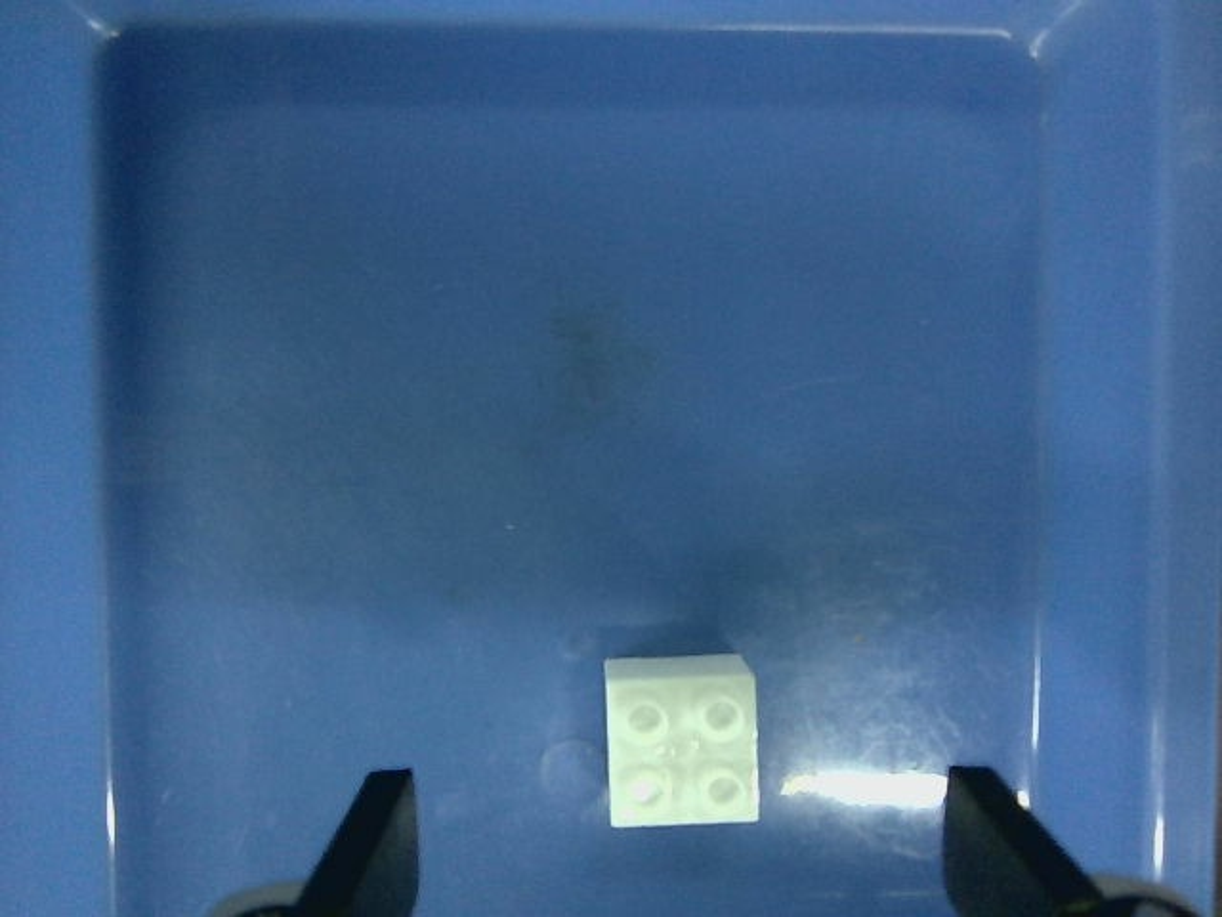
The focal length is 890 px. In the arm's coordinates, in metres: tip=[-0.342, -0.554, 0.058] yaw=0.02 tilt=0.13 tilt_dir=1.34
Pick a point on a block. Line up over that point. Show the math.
Block: at (680, 711)
Going straight down, the gripper lands at: (668, 722)
Gap right in the image ≈ 0.003 m
Gap up in the image ≈ 0.002 m
Image right, in the arm's axes = (cos(yaw), sin(yaw)) = (cos(0.02), sin(0.02)) = (1.000, 0.020)
Image up, in the arm's axes = (-sin(yaw), cos(yaw)) = (-0.020, 1.000)
Move = gap right × image right + gap up × image up = 0.003 × (1.000, 0.020) + 0.002 × (-0.020, 1.000) = (0.003, 0.002) m
New position = tip + move = (-0.342, -0.554) + (0.003, 0.002) = (-0.339, -0.552) m
Distance to move = √(0.003² + 0.002²) = 0.004 m
Lined up before the move (within 0.02 m)? 0.004 < 0.02, so yes
